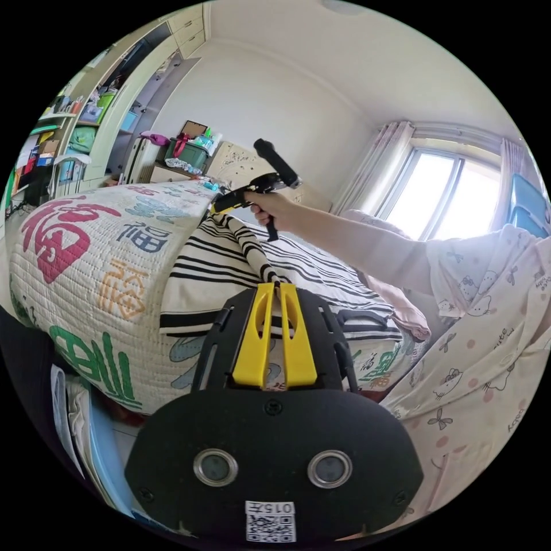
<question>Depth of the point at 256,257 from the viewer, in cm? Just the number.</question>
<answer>36.7</answer>
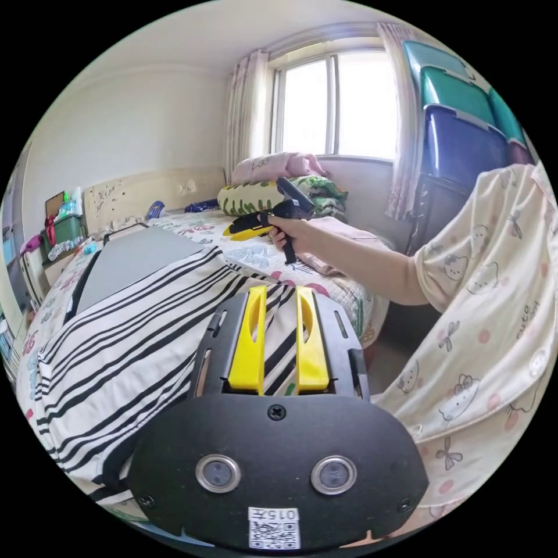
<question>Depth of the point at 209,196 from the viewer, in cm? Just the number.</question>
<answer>290.7</answer>
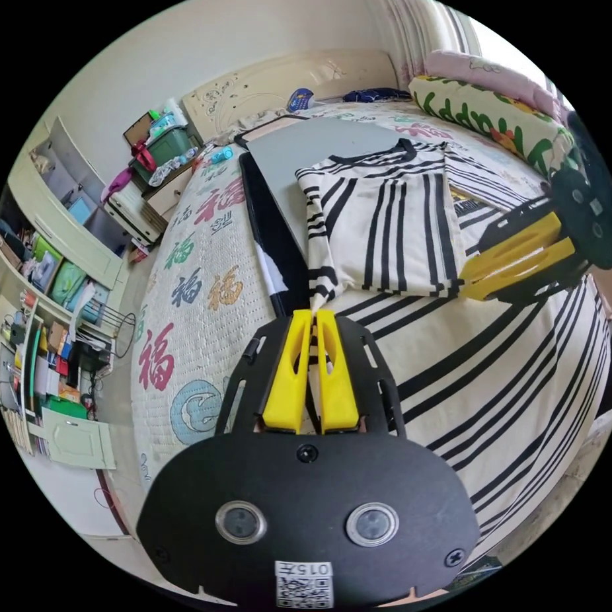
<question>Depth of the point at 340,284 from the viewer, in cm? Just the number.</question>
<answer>27.6</answer>
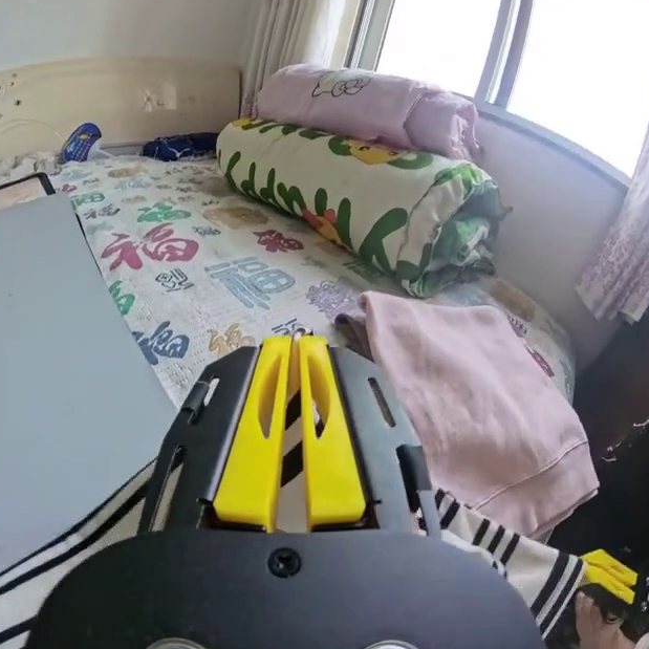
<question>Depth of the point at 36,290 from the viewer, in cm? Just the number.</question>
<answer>54.0</answer>
